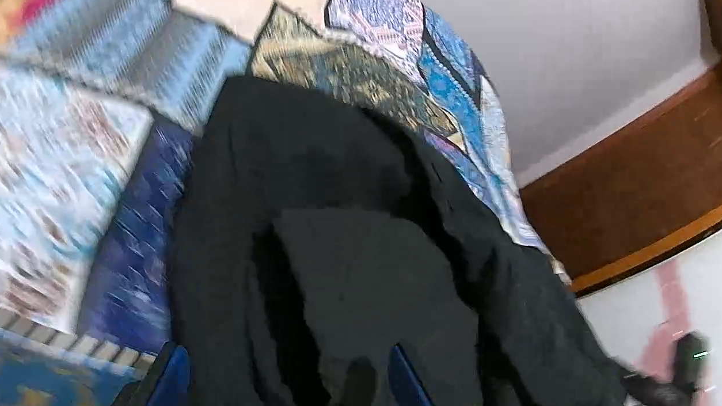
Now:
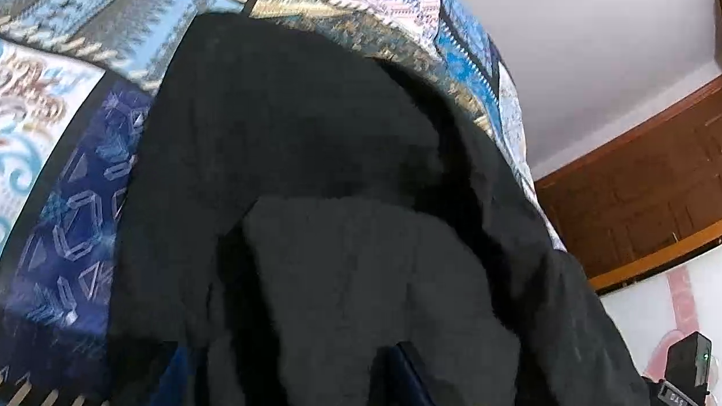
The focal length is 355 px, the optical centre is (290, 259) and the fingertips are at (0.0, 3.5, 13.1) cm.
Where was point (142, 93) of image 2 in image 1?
[181, 130]
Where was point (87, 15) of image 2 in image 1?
[127, 61]
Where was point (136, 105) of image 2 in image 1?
[176, 138]
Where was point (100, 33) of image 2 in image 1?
[141, 78]
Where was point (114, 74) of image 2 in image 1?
[159, 115]
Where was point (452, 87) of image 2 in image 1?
[428, 111]
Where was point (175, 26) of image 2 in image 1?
[197, 69]
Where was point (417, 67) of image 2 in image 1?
[397, 95]
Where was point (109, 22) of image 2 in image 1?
[146, 68]
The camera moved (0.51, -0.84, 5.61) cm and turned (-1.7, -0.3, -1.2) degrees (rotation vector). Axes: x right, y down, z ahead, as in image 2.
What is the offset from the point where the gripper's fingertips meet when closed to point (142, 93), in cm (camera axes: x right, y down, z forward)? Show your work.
Match in image 1: (181, 130)
Lens distortion: too large to triangulate
Depth by eye ≈ 14.3 cm
Right of the camera ≈ -6.9 cm
Down from the camera ≈ -7.8 cm
Offset = (right, down, depth) - fingertips = (-6.9, -7.8, 14.3) - (0.0, 3.5, 13.1) = (-6.9, -11.3, 1.2) cm
Between the fingers? no
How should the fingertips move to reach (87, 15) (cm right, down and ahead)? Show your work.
Match in image 1: (127, 61)
Lens distortion: too large to triangulate
Depth by eye ≈ 13.9 cm
Right of the camera ≈ -11.4 cm
Down from the camera ≈ -13.7 cm
Offset = (right, down, depth) - fingertips = (-11.4, -13.7, 13.9) - (0.0, 3.5, 13.1) = (-11.4, -17.2, 0.8) cm
Between the fingers? no
